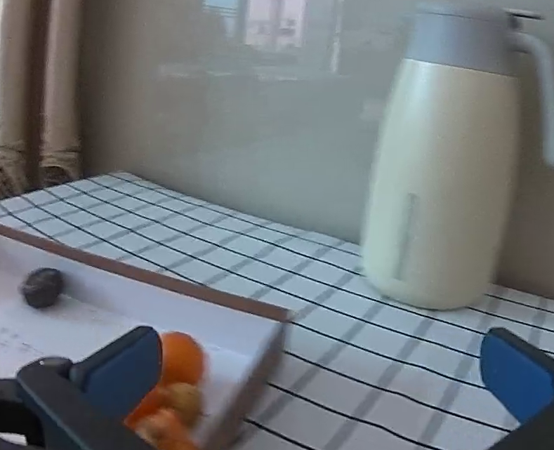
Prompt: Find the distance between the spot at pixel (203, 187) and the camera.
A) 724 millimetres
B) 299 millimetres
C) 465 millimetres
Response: A) 724 millimetres

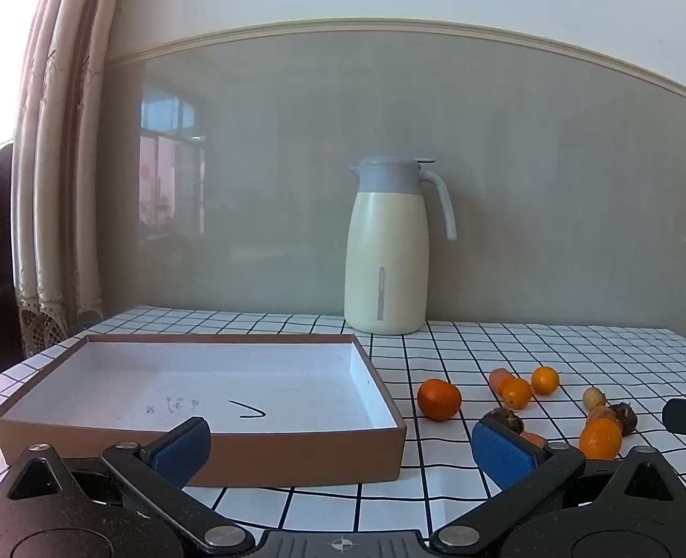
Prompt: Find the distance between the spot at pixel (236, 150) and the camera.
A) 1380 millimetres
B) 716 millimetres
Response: B) 716 millimetres

